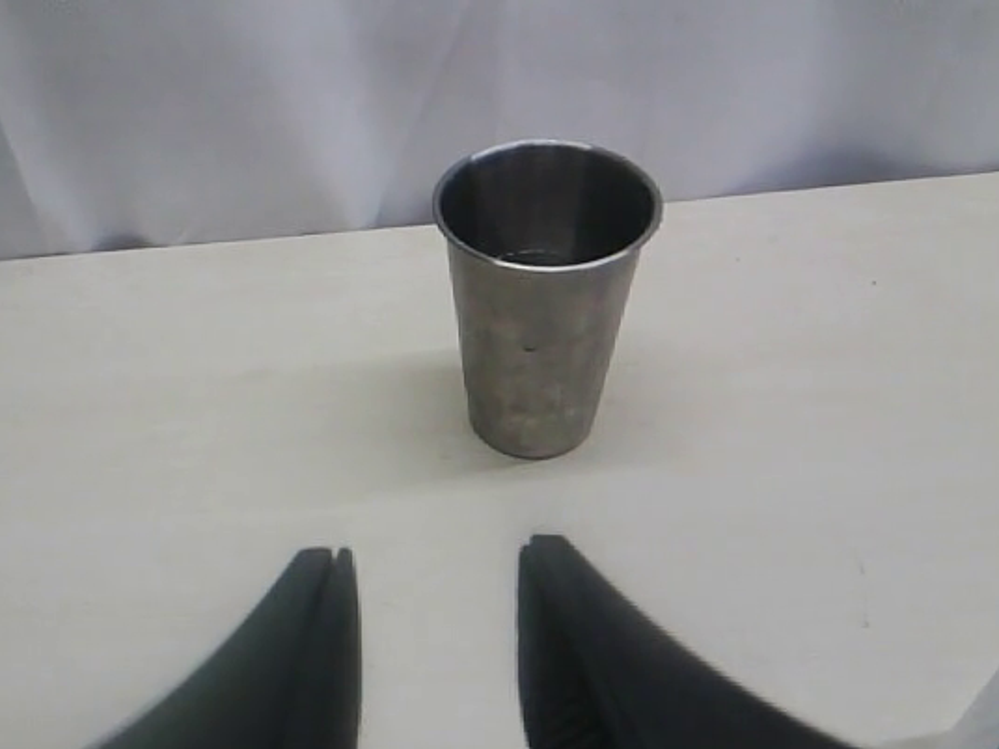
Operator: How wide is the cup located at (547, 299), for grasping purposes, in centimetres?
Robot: Measured across, the cup located at (547, 299) comes to 7.3 centimetres.
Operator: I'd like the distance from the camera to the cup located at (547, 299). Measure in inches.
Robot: The cup located at (547, 299) appears at a camera distance of 13.5 inches.
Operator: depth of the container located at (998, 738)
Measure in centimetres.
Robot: From where the picture was taken, the container located at (998, 738) is about 28.3 centimetres away.
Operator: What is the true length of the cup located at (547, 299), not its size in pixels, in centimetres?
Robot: The real-world length of the cup located at (547, 299) comes to approximately 13.5 centimetres.
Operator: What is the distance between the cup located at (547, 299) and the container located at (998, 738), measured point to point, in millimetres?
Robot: From the cup located at (547, 299) to the container located at (998, 738) it is 201 millimetres.
